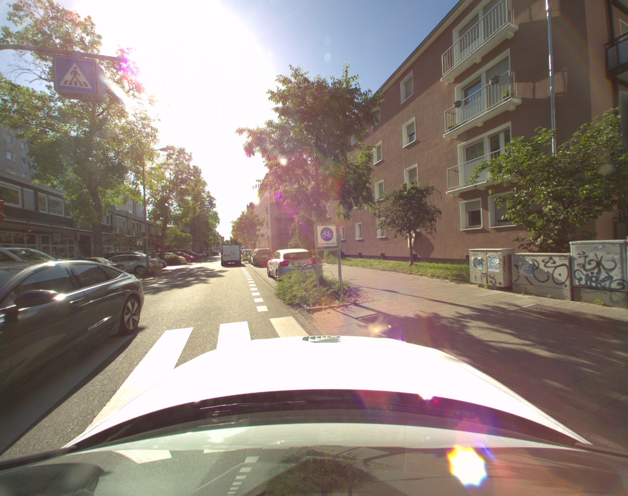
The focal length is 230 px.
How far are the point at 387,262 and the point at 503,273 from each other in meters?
8.23

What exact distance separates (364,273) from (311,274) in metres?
3.96

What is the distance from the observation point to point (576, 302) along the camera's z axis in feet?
16.3

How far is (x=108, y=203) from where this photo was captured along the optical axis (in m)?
15.1

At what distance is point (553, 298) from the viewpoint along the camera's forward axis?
5.45 metres

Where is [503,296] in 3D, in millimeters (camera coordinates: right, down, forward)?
(4573, 1210, 5809)

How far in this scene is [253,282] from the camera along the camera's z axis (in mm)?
10744

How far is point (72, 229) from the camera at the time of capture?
18.7 metres

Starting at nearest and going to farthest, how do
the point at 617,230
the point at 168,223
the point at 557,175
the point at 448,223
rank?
the point at 557,175
the point at 617,230
the point at 448,223
the point at 168,223

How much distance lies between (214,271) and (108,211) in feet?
24.5

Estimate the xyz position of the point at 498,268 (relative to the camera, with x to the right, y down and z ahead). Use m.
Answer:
(4.96, 0.59, 6.48)

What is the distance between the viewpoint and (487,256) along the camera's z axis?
6.72 metres

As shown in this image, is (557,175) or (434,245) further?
(434,245)

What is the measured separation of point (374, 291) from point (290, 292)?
8.60 ft

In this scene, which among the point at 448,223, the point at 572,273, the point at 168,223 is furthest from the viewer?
the point at 168,223

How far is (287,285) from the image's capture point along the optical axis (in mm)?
7462

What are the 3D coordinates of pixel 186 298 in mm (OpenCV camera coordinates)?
(-4141, 1619, 7370)

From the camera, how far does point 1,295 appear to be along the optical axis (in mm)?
2431

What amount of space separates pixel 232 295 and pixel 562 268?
28.8 ft

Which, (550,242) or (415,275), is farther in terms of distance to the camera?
(415,275)

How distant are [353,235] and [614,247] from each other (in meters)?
17.4

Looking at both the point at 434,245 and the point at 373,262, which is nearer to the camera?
the point at 434,245

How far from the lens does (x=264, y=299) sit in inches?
275
